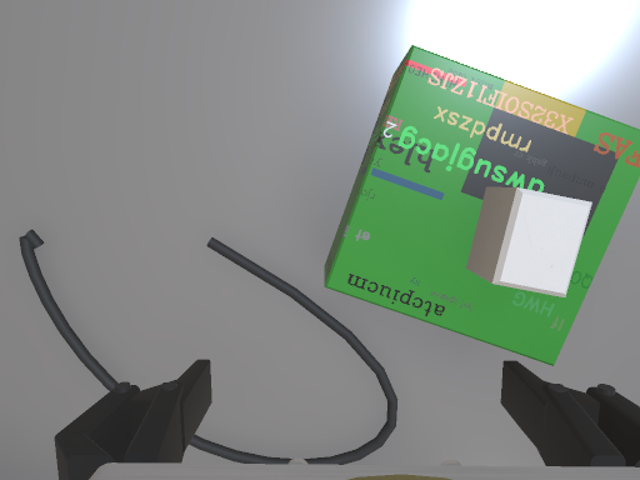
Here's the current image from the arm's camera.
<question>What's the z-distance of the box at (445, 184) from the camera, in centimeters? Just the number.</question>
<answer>13.5</answer>
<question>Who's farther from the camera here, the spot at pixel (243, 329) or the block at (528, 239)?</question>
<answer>spot at pixel (243, 329)</answer>
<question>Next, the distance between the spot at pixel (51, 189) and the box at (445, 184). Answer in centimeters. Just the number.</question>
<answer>16.1</answer>
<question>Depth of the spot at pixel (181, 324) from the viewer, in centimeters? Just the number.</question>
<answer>18.1</answer>
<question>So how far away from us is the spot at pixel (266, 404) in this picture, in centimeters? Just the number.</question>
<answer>18.6</answer>
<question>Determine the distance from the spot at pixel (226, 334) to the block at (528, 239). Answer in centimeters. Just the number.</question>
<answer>12.8</answer>
